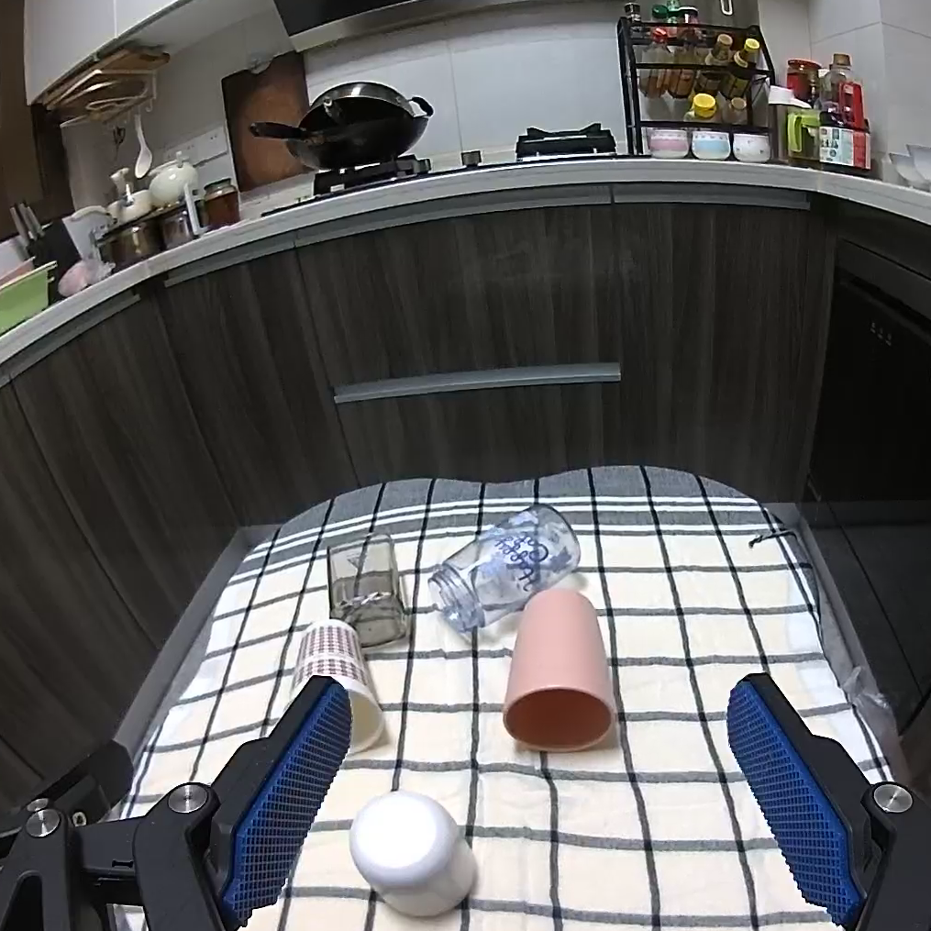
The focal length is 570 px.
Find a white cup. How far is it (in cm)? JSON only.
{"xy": [410, 850], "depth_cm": 26.4}
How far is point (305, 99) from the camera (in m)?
1.137
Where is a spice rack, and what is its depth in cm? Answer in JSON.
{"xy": [634, 68], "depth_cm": 96.2}
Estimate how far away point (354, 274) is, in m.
0.954
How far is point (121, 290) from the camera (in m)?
0.836
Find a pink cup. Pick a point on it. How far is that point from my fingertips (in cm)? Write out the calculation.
Where the fingertips would meet: at (543, 686), depth ~ 12.9 cm
Pink cup: at (558, 672), depth ~ 35.1 cm
Forward = object depth - fingertip depth = 35.1 - 12.9 = 22.2 cm
Right of the fingertips ~ 1.1 cm
Down from the fingertips ~ 5.3 cm
Distance = sqrt(forward**2 + right**2 + down**2) = sqrt(22.2**2 + 1.1**2 + 5.3**2) = 22.9 cm
